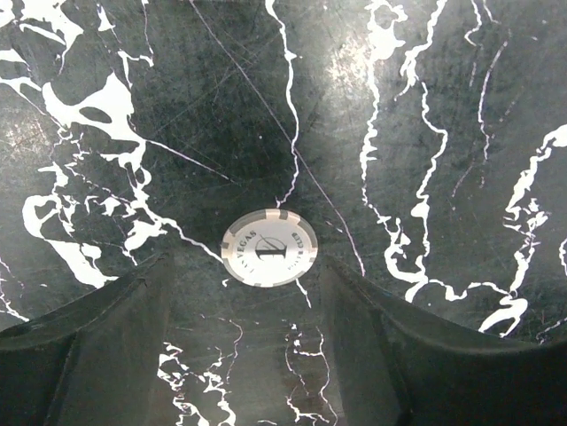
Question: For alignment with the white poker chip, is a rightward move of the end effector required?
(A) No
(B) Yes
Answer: B

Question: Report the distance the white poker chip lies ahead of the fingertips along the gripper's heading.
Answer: 10 mm.

